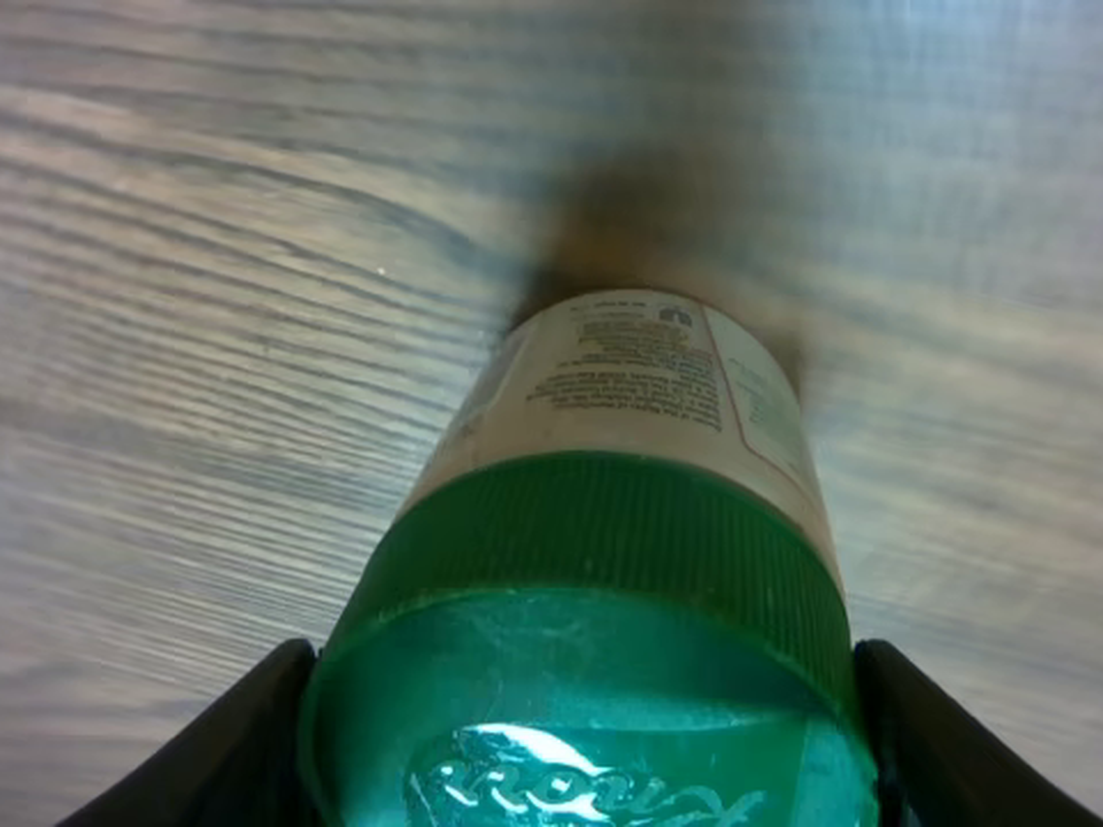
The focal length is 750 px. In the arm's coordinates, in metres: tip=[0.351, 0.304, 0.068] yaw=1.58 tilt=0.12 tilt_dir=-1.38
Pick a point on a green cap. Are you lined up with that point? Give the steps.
Green cap: at (582, 674)
Where the gripper would land: (607, 683)
Error right in the picture ≈ 0.000 m
Error up in the picture ≈ 0.020 m
Picture right, in the arm's axes = (cos(yaw), sin(yaw)) = (cos(1.58), sin(1.58)) = (-0.009, 1.000)
Picture up, in the arm's axes = (-sin(yaw), cos(yaw)) = (-1.000, -0.009)
Move = error right · picture right + error up · picture up = 0.000 · (-0.009, 1.000) + 0.020 · (-1.000, -0.009) = (-0.020, 0.000) m
Target = tip + move = (0.351, 0.304) + (-0.020, 0.000) = (0.331, 0.304) m
Length of the move = √((-0.020)² + 0.000²) = 0.02000 m
Lined up (within 0.02 m)? 0.02000 ≥ 0.02, so no
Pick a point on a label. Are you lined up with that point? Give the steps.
Label: at (633, 375)
Where the gripper would land: (607, 683)
Error right in the picture ≈ 0.000 m
Error up in the picture ≈ 0.033 m
Picture right, in the arm's axes = (cos(yaw), sin(yaw)) = (cos(1.58), sin(1.58)) = (-0.009, 1.000)
Picture up, in the arm's axes = (-sin(yaw), cos(yaw)) = (-1.000, -0.009)
Move = error right · picture right + error up · picture up = 0.000 · (-0.009, 1.000) + 0.033 · (-1.000, -0.009) = (-0.033, 0.000) m
Target = tip + move = (0.351, 0.304) + (-0.033, 0.000) = (0.318, 0.304) m
Length of the move = √((-0.033)² + 0.000²) = 0.033 m
Lined up (within 0.02 m)? 0.033 ≥ 0.02, so no
